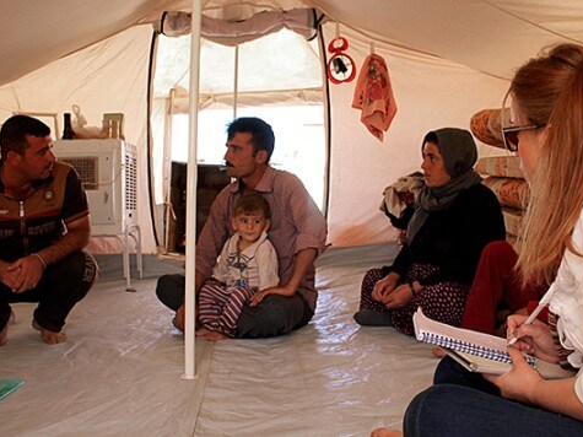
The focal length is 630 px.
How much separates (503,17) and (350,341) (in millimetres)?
1473

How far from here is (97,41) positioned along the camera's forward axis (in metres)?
4.11

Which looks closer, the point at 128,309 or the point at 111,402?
the point at 111,402

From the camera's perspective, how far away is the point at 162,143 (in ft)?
16.8

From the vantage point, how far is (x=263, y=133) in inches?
104

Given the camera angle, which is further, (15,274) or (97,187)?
(97,187)

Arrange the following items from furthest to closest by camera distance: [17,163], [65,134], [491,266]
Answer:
[65,134] → [17,163] → [491,266]

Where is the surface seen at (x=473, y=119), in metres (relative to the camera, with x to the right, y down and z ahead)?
(1.05, -0.57, 3.62)

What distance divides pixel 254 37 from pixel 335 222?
5.18 ft

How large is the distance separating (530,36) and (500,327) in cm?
137

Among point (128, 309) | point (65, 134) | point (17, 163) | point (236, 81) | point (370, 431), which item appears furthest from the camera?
point (236, 81)

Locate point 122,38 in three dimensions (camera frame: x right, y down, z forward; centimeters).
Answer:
(-124, -132, 463)

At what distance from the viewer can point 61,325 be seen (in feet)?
8.11

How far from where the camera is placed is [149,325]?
274 centimetres

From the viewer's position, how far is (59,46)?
3.43m

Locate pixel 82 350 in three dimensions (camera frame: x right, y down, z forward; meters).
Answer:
(-0.77, 0.49, 2.33)

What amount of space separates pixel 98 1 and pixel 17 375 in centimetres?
185

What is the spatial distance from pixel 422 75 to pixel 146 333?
2992mm

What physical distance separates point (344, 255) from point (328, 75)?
1.37 metres

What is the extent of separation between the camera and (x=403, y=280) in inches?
104

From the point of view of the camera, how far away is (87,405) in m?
1.78

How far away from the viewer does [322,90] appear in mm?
5042

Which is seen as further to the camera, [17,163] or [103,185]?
[103,185]
